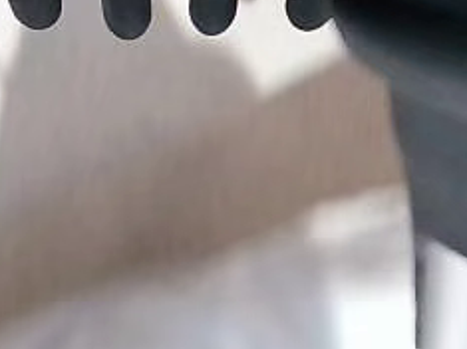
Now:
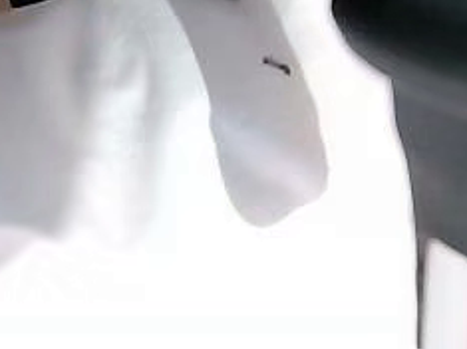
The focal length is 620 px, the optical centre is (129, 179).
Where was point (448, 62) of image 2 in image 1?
on the gripper
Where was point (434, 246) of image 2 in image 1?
on the gripper
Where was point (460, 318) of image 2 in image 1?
on the gripper
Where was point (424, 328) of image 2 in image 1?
on the gripper
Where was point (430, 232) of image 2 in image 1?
on the gripper
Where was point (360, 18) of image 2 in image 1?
on the gripper
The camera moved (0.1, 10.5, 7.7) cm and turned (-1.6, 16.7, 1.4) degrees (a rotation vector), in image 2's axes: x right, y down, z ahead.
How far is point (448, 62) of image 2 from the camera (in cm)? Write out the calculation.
Match in image 1: it moves with the camera, so can't triangulate
Depth by eye ≈ 5.6 cm
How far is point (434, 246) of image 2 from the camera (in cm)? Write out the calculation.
Match in image 1: it moves with the camera, so can't triangulate
Depth by eye ≈ 7.2 cm
